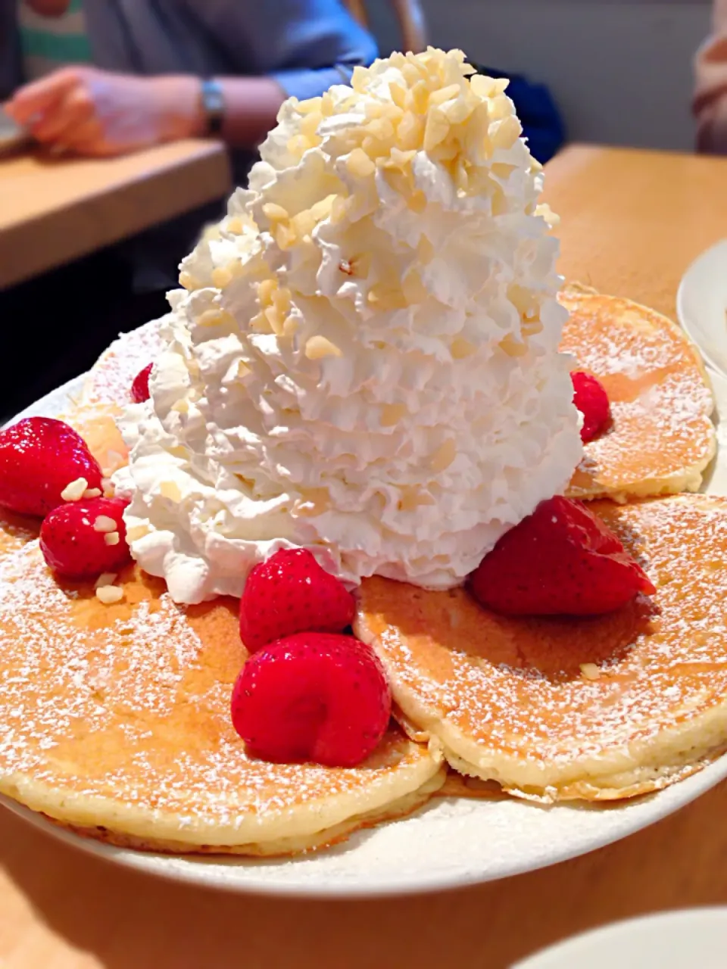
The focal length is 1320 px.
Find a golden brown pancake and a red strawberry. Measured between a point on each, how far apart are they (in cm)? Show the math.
Golden brown pancake: pixel (639, 398), depth ≈ 40.6 cm
Red strawberry: pixel (560, 566), depth ≈ 31.7 cm
Difference in the image plane ≈ 6.0 cm
Depth difference = 40.6 - 31.7 = 8.9 cm
Distance = √(difference in the image plane² + depth difference²) = √(6.0² + 8.9²) = 10.7 cm
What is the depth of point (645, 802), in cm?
28.2
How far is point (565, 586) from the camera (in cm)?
31.6
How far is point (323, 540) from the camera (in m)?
0.32
